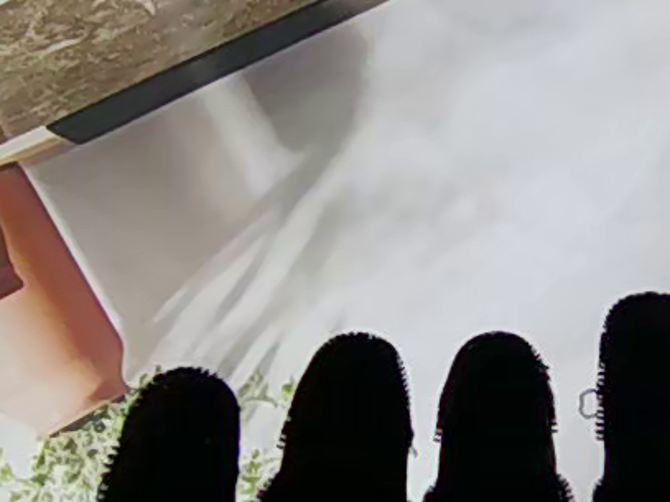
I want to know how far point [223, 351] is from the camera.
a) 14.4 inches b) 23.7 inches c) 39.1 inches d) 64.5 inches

b)

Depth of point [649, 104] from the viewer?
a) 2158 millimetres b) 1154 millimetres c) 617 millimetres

c)

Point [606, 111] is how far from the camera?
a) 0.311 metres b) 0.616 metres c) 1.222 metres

b)

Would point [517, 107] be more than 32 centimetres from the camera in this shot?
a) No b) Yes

b)

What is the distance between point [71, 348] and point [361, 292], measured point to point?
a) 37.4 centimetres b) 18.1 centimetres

b)

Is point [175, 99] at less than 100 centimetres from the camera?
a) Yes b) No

a)

